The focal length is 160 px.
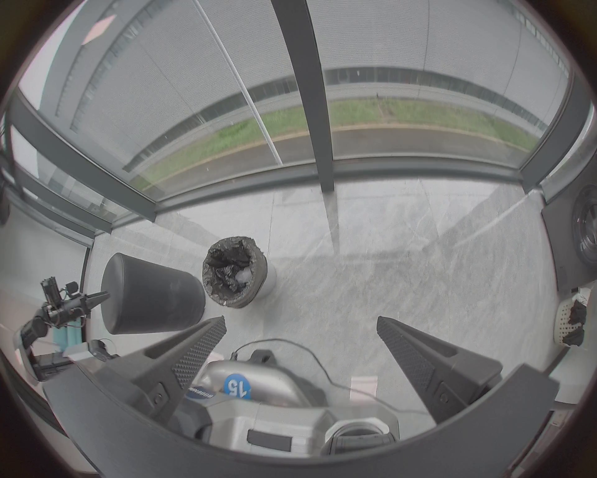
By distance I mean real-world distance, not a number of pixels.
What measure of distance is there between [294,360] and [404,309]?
48.6cm

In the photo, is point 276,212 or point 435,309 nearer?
point 435,309

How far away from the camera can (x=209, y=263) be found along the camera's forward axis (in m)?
0.542

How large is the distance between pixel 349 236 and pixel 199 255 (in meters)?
0.829

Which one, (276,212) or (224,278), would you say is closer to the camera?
(224,278)

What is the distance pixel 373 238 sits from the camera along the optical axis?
0.662m

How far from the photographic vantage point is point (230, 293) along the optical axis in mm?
544

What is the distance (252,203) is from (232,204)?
13.9 cm

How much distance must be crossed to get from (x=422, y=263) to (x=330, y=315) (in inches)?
17.46

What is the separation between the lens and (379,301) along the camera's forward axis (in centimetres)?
57.4

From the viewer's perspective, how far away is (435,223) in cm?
60.7

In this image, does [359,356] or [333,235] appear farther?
[333,235]

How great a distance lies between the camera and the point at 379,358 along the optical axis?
0.495 m

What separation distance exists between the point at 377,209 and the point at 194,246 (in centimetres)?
104.1

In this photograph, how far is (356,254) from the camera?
2.165 feet

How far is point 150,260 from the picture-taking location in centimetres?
97.7

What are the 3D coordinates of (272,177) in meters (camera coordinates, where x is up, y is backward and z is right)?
(0.338, -0.836, -0.141)

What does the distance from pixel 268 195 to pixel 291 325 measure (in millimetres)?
664

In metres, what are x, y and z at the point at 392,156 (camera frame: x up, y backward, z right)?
(0.425, -0.694, 0.479)

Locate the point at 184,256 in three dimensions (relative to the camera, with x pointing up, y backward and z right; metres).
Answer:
(-0.108, -0.884, -0.723)

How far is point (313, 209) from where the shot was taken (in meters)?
0.774
